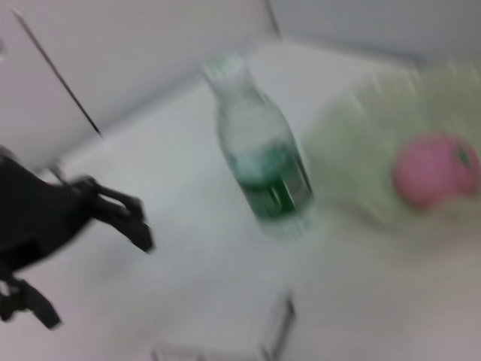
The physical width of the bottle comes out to 56 mm.
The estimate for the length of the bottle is 146 mm.
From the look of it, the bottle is 352 mm from the camera.
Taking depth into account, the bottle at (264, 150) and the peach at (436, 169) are 130 mm apart.
